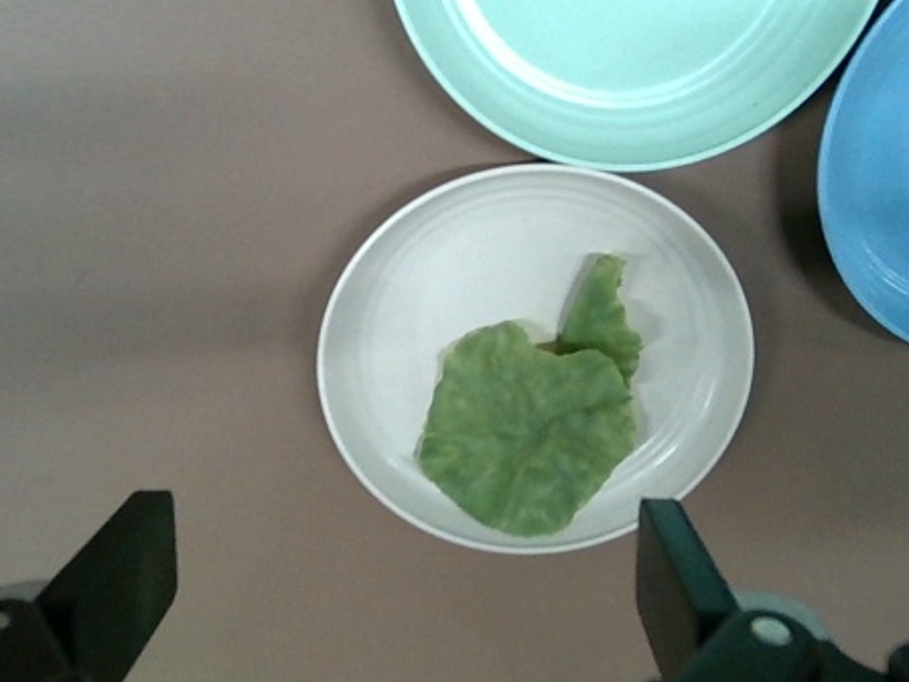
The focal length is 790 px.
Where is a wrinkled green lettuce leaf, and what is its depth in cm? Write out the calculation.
Position in the image: (528, 427)
Opposite edges: (432, 401), (617, 463)
Span in pixels = √((617 − 432)² + (463 − 401)²) = 195 px
True span ≈ 9.6 cm
Depth = focal length × true span / span in pixels = 790 × 9.6 / 195 = 38.9 cm
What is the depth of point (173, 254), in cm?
36.6
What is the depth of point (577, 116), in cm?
33.1
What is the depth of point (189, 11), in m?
0.331
